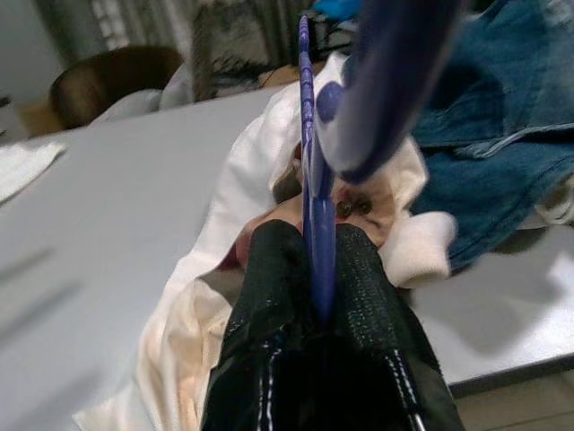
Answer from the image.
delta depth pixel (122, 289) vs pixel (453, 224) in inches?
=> 3.4 in
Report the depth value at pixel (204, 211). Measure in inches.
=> 15.6 in
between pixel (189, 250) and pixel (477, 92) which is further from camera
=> pixel (189, 250)
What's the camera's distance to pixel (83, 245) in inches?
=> 14.6 in
